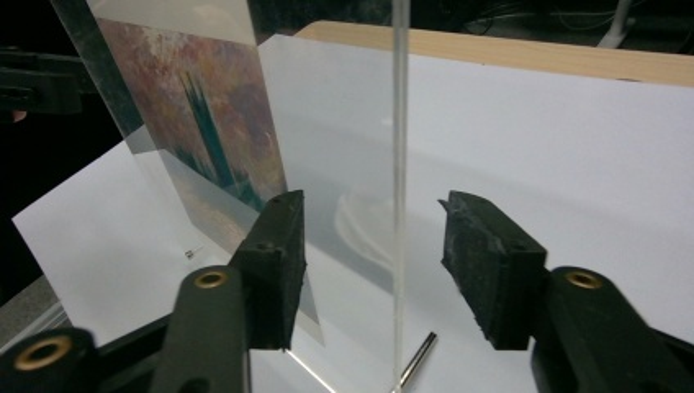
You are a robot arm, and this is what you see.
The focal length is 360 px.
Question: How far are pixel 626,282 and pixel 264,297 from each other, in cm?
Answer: 26.3 centimeters

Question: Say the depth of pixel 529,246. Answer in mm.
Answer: 72 millimeters

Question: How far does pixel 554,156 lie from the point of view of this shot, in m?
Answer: 0.318 meters

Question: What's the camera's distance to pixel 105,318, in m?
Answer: 0.319 meters

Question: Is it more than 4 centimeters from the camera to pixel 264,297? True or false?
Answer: true

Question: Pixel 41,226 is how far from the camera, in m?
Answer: 0.435 meters

